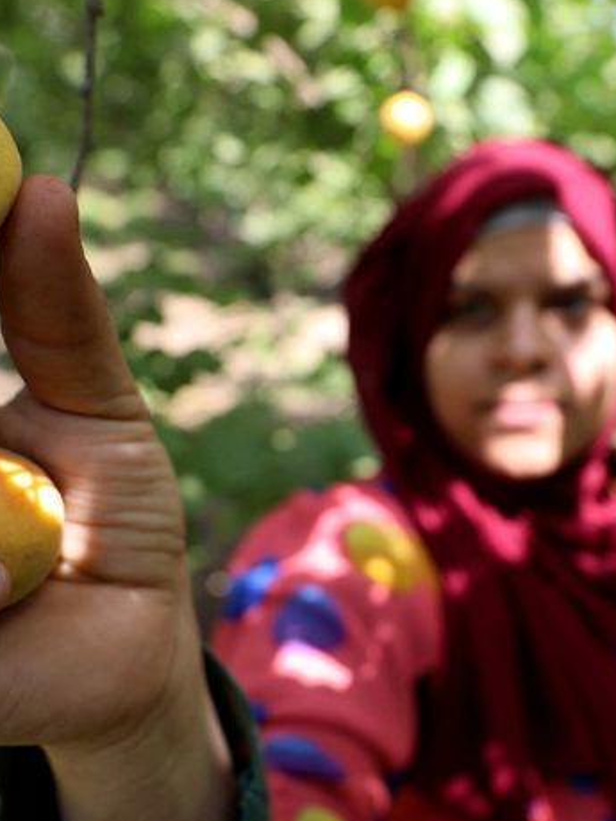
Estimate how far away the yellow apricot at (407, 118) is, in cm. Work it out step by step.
Endpoints: (378, 117), (436, 117)
True size ≈ 3.2 cm
Apparent size = 436 − 378 = 58 px
Focal length ≈ 1060 px
Depth = focal length × true size / apparent size = 1060 × 3.2 / 58 = 58.5 cm
